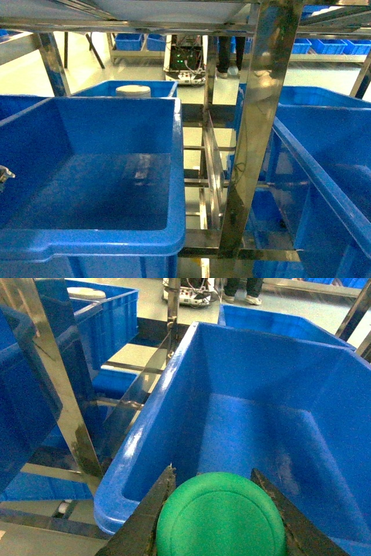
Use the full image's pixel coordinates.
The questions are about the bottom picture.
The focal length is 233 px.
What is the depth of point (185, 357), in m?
0.370
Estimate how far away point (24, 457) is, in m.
0.354
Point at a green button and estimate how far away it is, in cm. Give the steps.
Pixel: (219, 519)
Opposite edges: (160, 514), (279, 514)
Size in the image = 279 − 160 = 119 px
True size ≈ 3.6 cm
Depth = focal length × true size ÷ size in the image = 233 × 3.6 ÷ 119 = 7.0 cm
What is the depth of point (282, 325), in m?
0.908
